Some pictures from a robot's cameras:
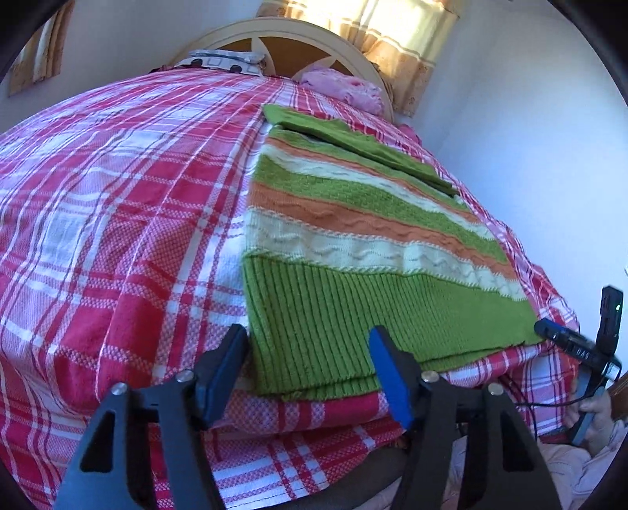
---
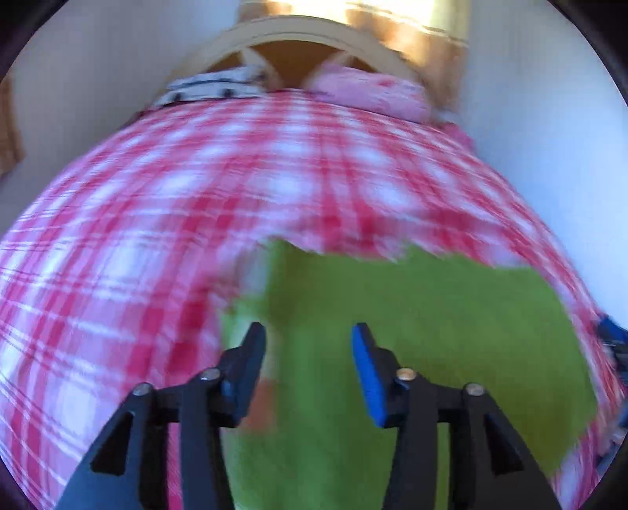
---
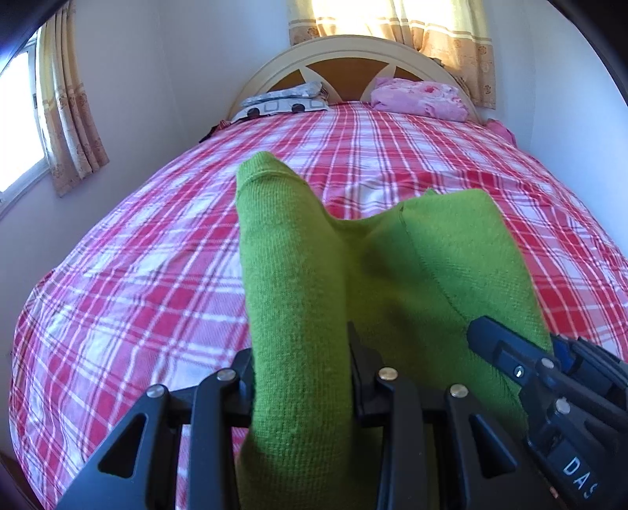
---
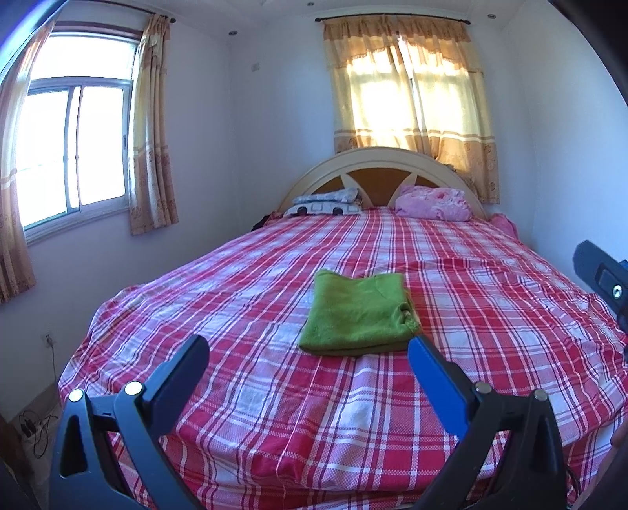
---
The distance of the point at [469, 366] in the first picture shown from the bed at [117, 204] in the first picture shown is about 11.9 inches.
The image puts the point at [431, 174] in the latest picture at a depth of 66.6 inches.
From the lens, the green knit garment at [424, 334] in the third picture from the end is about 7.0 inches away.
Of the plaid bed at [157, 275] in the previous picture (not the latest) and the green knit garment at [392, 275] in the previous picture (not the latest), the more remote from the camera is the plaid bed.
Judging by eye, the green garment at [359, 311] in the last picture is 16.4 inches from the camera.
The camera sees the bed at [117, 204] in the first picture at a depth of 5.2 inches.
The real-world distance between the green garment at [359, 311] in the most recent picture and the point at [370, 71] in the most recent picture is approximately 86.9 inches.
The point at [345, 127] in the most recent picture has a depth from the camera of 71.6 inches.
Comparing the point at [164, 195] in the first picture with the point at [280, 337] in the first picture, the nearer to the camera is the point at [280, 337] in the first picture.
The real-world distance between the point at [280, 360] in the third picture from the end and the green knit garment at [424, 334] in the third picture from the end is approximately 4.7 inches.
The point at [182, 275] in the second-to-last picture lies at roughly 11.0 inches from the camera.
